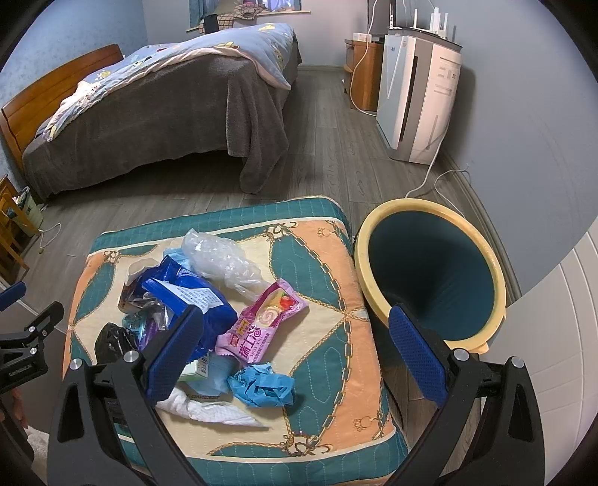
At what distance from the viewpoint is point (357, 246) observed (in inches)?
11.30

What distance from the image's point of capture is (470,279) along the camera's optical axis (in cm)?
32.5

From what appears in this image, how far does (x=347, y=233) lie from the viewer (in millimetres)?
362

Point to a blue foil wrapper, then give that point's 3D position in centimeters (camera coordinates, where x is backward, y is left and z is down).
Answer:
(187,295), at (-21.6, 11.3, 5.4)

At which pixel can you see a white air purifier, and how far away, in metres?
(415, 97), 0.668 metres

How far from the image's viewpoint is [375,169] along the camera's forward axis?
2.838ft

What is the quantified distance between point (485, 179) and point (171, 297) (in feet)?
3.091

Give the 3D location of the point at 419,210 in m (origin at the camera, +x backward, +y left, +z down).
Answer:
(-0.353, -0.212, -0.058)

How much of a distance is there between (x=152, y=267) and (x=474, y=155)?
1029mm

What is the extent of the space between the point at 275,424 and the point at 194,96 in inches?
31.99

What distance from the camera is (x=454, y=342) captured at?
0.202 m

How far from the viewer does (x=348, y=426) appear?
0.181m

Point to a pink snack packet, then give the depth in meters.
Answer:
(262, 322), 0.250 meters

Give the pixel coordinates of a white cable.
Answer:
[425, 178]

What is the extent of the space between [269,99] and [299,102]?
0.932m

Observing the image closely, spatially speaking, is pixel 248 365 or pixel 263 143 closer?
pixel 248 365

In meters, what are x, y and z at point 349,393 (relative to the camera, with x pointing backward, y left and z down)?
(-0.207, -0.058, 0.162)

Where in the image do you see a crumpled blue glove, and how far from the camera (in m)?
[262,385], 0.191 m

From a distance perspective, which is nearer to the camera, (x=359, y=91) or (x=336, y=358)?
(x=336, y=358)

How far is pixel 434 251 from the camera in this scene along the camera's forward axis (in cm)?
39.2

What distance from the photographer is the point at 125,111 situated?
0.582 metres

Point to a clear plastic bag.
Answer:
[221, 258]

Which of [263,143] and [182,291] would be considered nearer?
[182,291]
